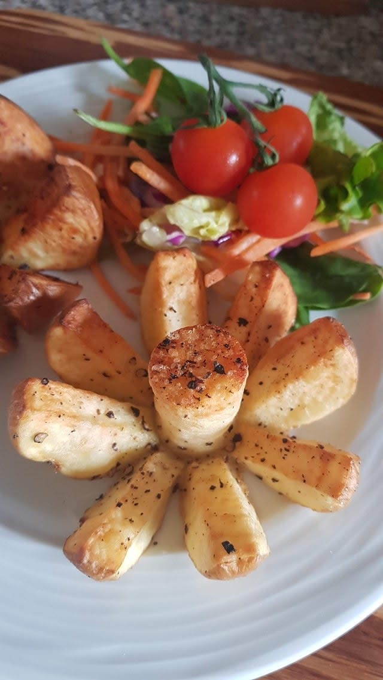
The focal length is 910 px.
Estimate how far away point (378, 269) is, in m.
0.323
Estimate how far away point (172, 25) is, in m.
0.453
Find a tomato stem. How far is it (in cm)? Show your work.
Position in the image: (242, 109)
Edge pixels: (200, 54), (277, 162)
Apparent span = √((277 - 200)² + (162 - 54)²) = 133 px
True span ≈ 4.6 cm
Depth = focal length × true span / apparent span = 910 × 4.6 / 133 = 31.5 cm
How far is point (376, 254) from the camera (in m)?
0.330
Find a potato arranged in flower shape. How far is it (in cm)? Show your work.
Position in the image: (194, 438)
Edge pixels: (23, 455), (352, 392)
Apparent span = √((352 - 23)² + (455 - 392)²) = 335 px
True span ≈ 9.6 cm
Depth = focal length × true span / apparent span = 910 × 9.6 / 335 = 26.1 cm
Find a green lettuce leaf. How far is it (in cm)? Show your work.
Position in the image: (330, 126)
Edge pixels: (311, 98), (349, 155)
Apparent span = √((349 - 311)² + (155 - 98)²) = 69 px
True span ≈ 2.7 cm
Depth = focal length × true span / apparent span = 910 × 2.7 / 69 = 35.6 cm
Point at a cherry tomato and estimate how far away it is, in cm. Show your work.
Position in the image: (212, 157)
Edge pixels: (172, 159), (254, 154)
Apparent span = √((254 - 172)² + (159 - 154)²) = 82 px
True span ≈ 2.9 cm
Depth = focal length × true span / apparent span = 910 × 2.9 / 82 = 32.2 cm
